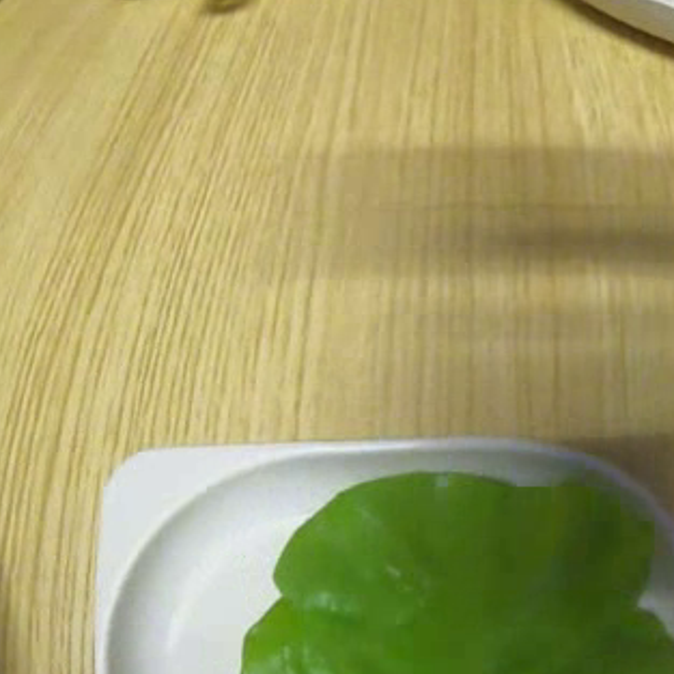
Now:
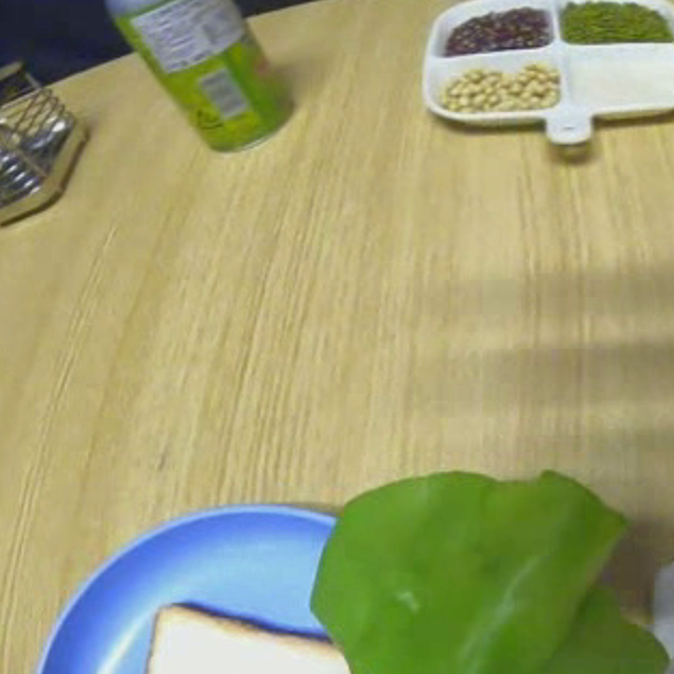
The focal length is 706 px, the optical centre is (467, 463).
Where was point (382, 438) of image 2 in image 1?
out of view
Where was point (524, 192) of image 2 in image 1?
[160, 45]
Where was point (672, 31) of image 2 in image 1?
out of view
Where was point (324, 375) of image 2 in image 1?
out of view
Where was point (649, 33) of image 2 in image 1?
out of view
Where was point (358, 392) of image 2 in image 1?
out of view
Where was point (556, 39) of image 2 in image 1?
out of view
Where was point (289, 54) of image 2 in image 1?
out of view
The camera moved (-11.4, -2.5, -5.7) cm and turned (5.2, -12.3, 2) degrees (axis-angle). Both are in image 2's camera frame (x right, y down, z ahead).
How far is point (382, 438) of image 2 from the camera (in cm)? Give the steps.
Same point in image 1: out of view, so can't triangulate
Depth by eye ≈ 28.4 cm
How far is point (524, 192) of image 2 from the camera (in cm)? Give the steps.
Same point in image 1: (160, 45)
Lens distortion: too large to triangulate
Depth by eye ≈ 32.3 cm
